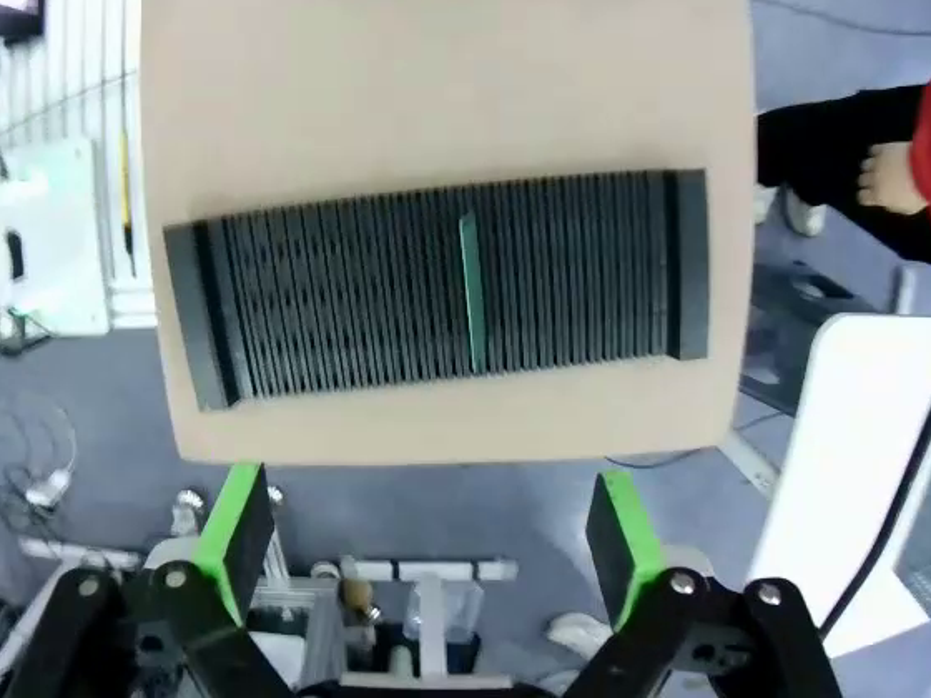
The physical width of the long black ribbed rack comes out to 172 mm.
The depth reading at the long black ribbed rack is 526 mm.
